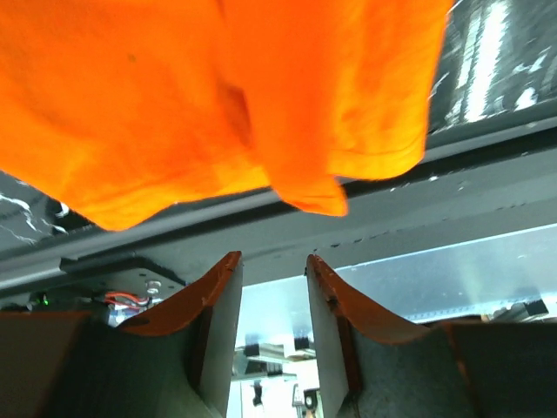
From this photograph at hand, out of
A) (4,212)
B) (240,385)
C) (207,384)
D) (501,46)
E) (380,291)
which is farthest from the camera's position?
(240,385)

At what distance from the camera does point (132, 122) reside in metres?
0.130

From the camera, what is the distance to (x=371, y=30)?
0.105m

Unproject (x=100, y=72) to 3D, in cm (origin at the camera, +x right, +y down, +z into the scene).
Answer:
(-6.0, -4.6, 11.2)

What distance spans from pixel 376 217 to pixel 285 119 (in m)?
0.139

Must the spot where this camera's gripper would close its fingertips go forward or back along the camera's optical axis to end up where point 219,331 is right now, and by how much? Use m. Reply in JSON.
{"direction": "back", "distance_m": 0.061}

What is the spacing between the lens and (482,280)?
1.408 feet

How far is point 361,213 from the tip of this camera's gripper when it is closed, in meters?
0.107

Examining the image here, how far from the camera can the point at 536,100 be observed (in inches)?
6.23

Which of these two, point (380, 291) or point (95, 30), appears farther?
point (380, 291)

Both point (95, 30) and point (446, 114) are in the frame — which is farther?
point (446, 114)

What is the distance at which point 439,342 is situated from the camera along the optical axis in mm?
40

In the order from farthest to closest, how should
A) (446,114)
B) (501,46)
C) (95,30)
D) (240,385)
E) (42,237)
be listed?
(240,385)
(42,237)
(446,114)
(501,46)
(95,30)

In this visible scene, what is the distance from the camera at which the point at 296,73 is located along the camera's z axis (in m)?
0.113

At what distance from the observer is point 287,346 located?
0.746 m

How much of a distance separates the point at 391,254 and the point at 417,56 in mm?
224

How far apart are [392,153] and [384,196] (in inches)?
3.06

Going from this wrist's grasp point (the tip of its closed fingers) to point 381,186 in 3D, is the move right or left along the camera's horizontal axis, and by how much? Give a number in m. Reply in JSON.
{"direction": "right", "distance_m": 0.066}

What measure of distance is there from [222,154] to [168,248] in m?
0.138

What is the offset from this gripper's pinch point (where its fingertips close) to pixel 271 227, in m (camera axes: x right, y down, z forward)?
(-0.004, -0.008, 0.093)

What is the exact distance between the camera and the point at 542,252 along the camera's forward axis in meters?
0.347

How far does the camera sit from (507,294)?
514 mm

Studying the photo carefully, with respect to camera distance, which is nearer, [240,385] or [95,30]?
[95,30]

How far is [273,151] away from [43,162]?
92 mm

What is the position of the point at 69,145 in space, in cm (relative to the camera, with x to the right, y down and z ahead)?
(-8.3, -2.6, 13.3)

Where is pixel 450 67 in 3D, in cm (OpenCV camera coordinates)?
(6.9, -5.9, 13.6)

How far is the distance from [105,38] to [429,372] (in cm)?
12.0
